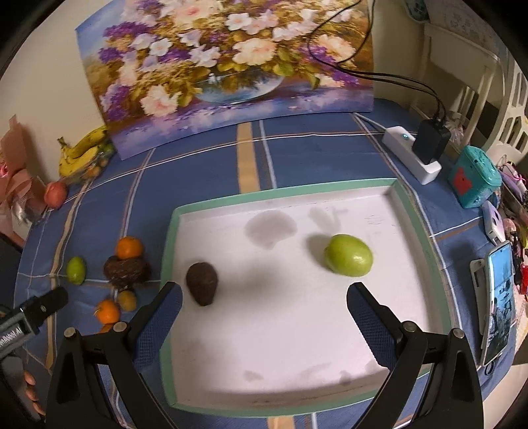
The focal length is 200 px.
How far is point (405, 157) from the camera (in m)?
0.25
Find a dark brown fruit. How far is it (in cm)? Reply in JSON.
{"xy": [202, 279], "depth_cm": 18.1}
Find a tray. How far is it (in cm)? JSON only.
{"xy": [277, 344], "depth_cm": 16.6}
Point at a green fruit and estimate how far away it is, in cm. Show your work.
Position in the image: (347, 255)
Edge pixels: (343, 275), (354, 236)
Size in the image = √((354 - 343)² + (275 - 236)²) = 41 px
Real size ≈ 3.6 cm
Distance from the camera = focal length · real size / size in the image = 200 · 3.6 / 41 = 17.6 cm
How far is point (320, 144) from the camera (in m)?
0.29
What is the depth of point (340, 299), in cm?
18.0
